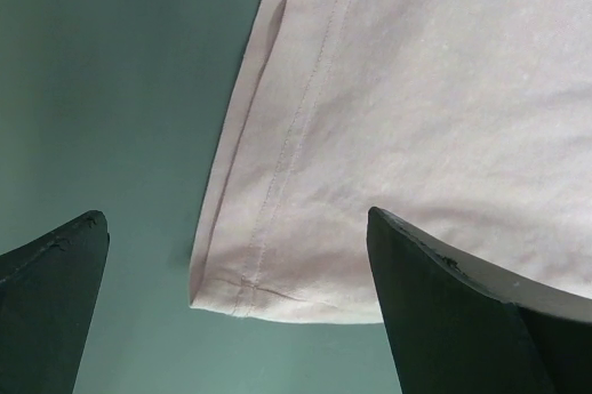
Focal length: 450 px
10 centimeters forward along the gripper axis — would that still leave it short of the cloth @ (415,81)? Return JSON.
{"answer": false}

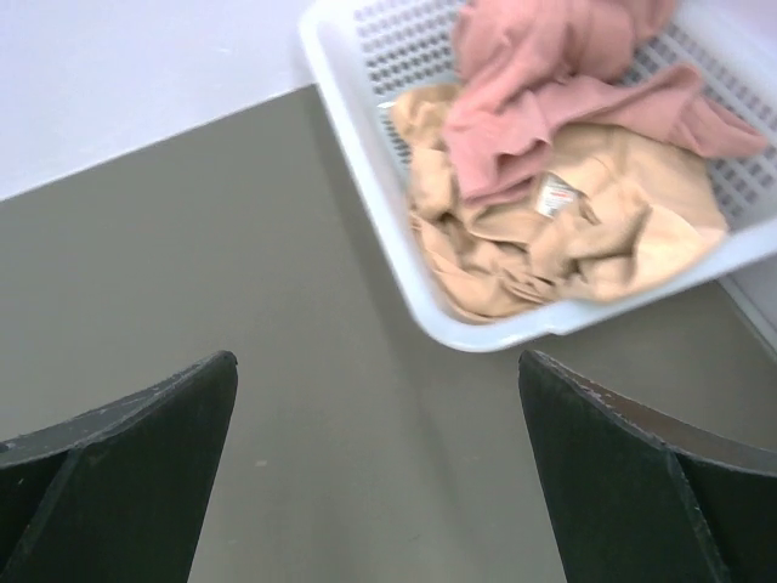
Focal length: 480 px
20 centimeters forward along the gripper axis — would that still leave it short of the pink cloth @ (538,61)? Return JSON.
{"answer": true}

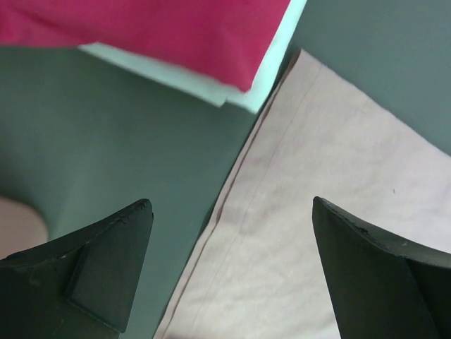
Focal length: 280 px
4 centimeters forward along the gripper axis — would that still leave it short of the pink cloth @ (220,39)? Return JSON.
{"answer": true}

